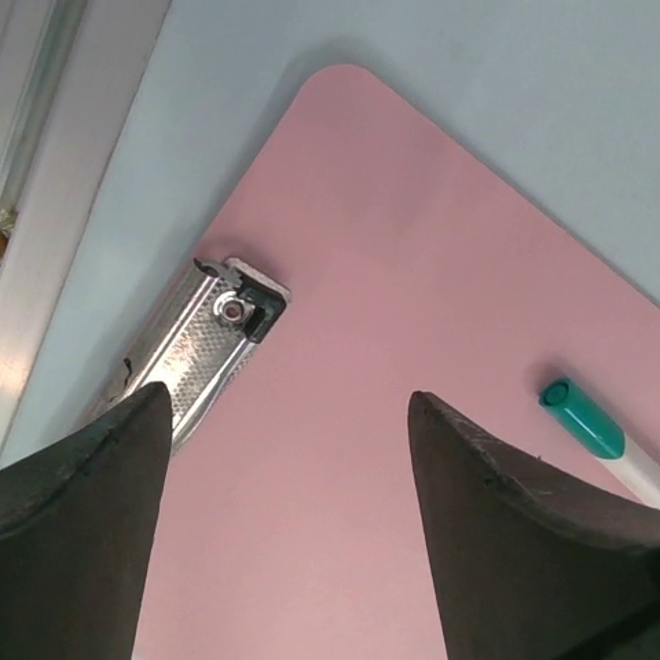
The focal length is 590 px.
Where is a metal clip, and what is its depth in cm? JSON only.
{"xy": [204, 344], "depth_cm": 17.5}
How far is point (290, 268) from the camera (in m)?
0.170
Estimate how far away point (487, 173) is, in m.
0.162
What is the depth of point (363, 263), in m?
0.171
